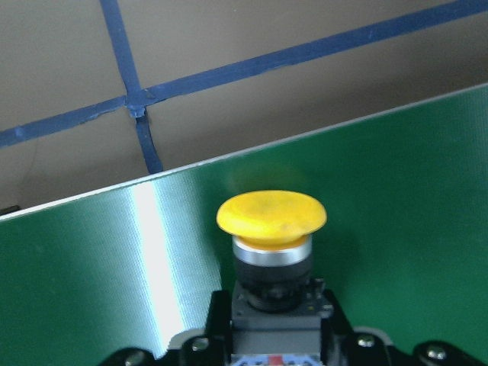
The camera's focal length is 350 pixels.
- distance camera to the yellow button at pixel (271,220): 13 centimetres.
